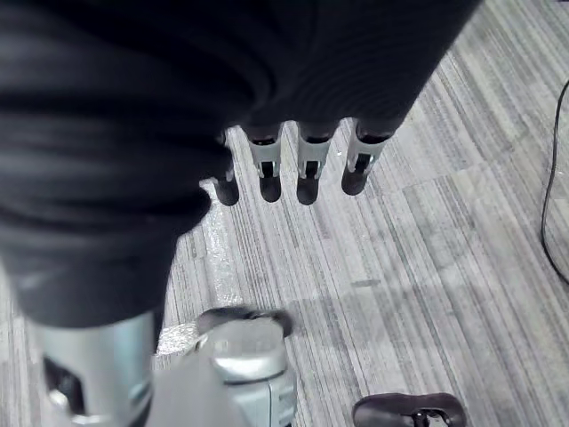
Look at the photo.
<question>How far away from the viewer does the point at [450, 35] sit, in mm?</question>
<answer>approximately 56 millimetres</answer>
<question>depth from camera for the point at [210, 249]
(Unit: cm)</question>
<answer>approximately 62.5 centimetres</answer>
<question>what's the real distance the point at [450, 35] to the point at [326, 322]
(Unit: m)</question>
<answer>approximately 0.547 metres</answer>
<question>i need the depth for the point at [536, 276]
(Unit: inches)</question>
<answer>approximately 19.5 inches</answer>
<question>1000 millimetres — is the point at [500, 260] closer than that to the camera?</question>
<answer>yes</answer>
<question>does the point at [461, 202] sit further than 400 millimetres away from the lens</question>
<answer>yes</answer>
